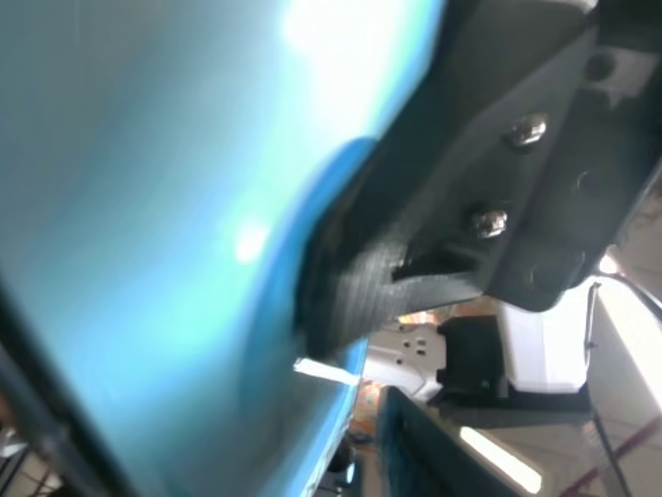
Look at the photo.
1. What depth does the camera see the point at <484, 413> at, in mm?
Roughly 395 mm from the viewpoint.
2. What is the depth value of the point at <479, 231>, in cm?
Somewhere near 10.2 cm.
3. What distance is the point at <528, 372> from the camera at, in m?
That's 0.357 m.
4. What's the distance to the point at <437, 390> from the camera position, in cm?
Looks like 40.9 cm.
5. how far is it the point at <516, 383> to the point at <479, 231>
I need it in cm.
Looks like 31.7 cm.
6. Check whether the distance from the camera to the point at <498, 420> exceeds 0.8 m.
no
